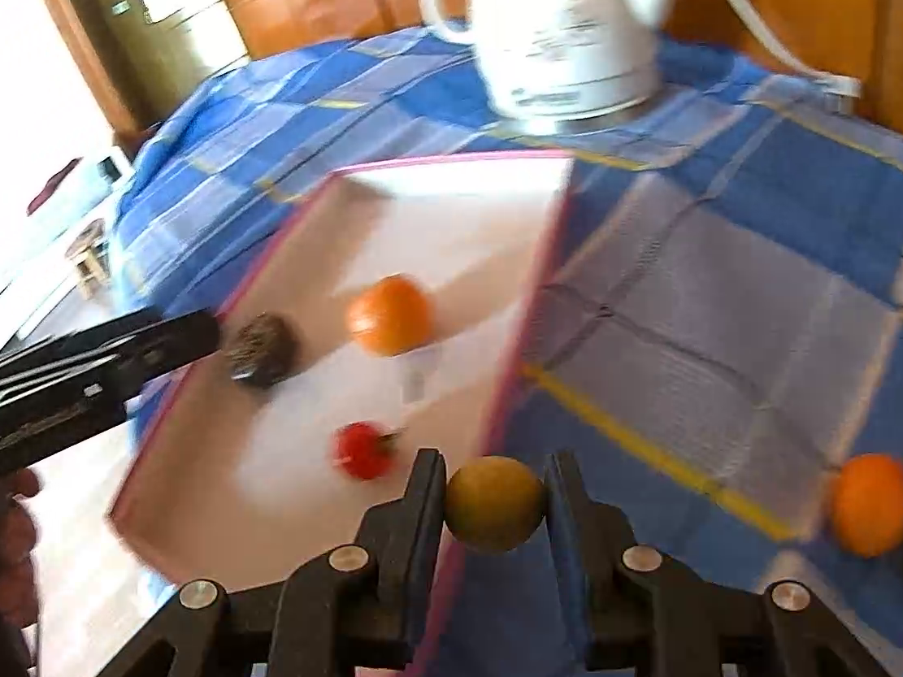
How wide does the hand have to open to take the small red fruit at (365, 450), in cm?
2.6cm

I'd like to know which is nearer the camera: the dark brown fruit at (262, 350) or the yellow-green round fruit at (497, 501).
The yellow-green round fruit

